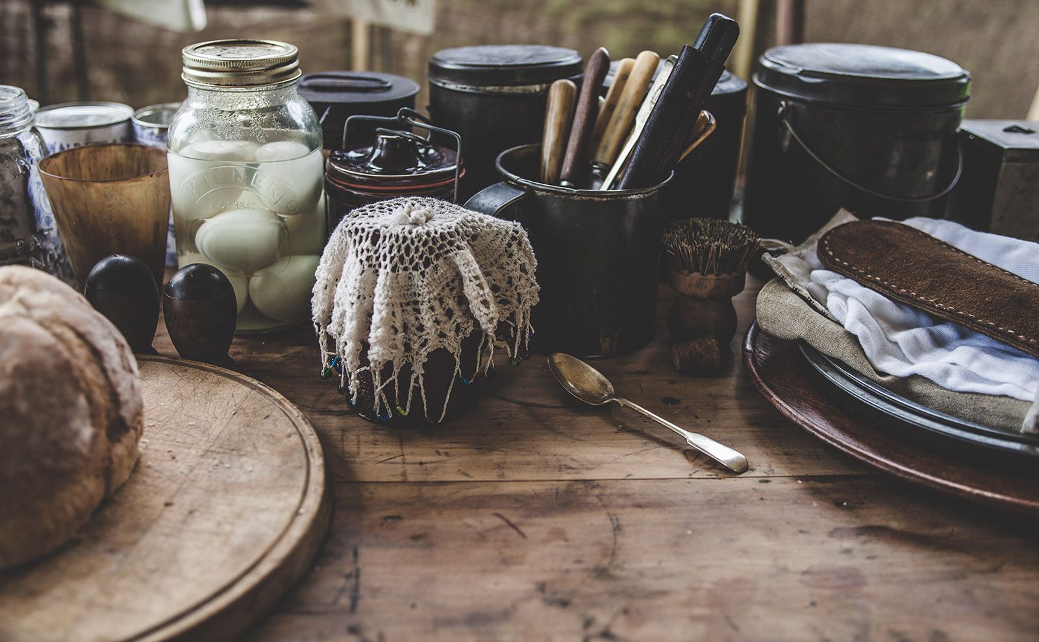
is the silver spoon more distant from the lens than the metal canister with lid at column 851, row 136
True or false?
False.
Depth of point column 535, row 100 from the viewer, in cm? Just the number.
63.6
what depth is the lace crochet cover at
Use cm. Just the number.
47.5
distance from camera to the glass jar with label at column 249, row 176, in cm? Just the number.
56.0
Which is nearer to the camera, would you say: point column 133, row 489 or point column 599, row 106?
point column 133, row 489
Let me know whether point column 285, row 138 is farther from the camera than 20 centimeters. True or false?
True.
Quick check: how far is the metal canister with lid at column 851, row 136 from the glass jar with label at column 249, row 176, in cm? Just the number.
37.5
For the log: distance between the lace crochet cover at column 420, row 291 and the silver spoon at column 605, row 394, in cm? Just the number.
12.8
